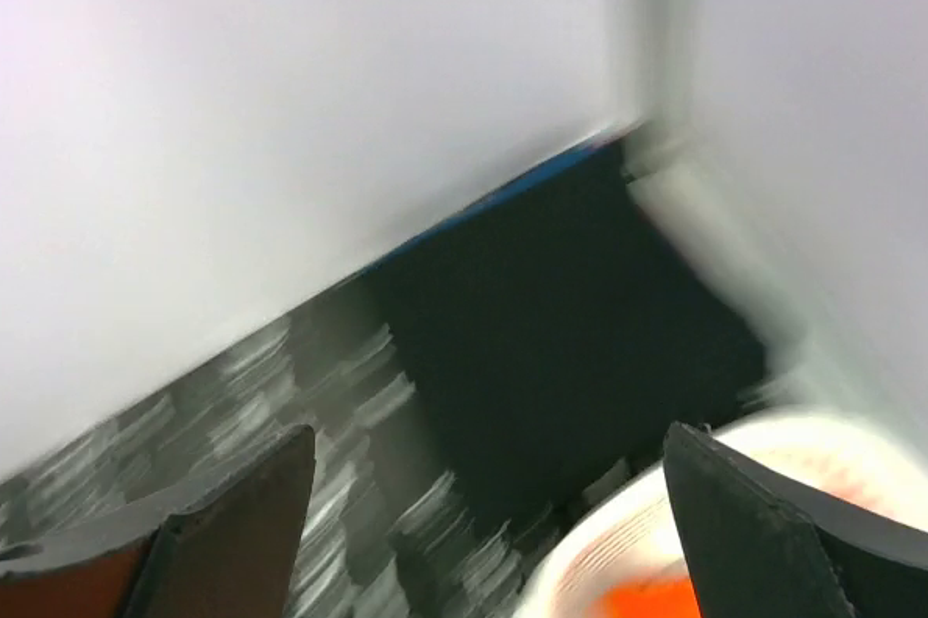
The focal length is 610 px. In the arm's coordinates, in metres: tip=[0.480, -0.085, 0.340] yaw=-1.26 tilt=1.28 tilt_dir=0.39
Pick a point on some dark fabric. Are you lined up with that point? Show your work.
Dark fabric: at (556, 330)
Going straight down, the gripper lands at: (588, 544)
Error right in the image ~ -0.019 m
Error up in the image ~ 0.166 m
Image right, in the arm's axes = (cos(yaw), sin(yaw)) = (cos(-1.26), sin(-1.26)) = (0.306, -0.952)
Image up, in the arm's axes = (-sin(yaw), cos(yaw)) = (0.952, 0.306)
Move = error right * image right + error up * image up = -0.019 * (0.306, -0.952) + 0.166 * (0.952, 0.306) = (0.152, 0.069) m
Goal = tip + move = (0.480, -0.085) + (0.152, 0.069) = (0.632, -0.016) m
Distance to move = sqrt(0.152**2 + 0.069**2) = 0.167 m
Lined up (within 0.02 m)? 0.167 >= 0.02, so no
